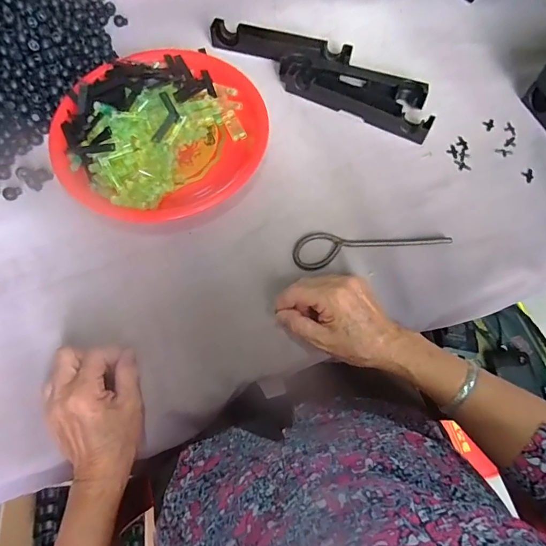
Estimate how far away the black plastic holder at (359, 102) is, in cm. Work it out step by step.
Edge pixels: (281, 59), (434, 120)
Actual size: about 21.6 cm
Size in the image = sqrt((434 - 281)^2 + (120 - 59)^2) = 165 px
Focal length: about 420 px
Distance = focal length * actual size / size in the image = 420 * 21.6 / 165 = 55.0 cm
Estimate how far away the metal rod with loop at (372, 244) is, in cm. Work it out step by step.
Edge pixels: (294, 243), (452, 243)
Actual size: about 17.8 cm
Size in the image = 452 - 294 = 158 px
Distance = focal length * actual size / size in the image = 420 * 17.8 / 158 = 47.3 cm
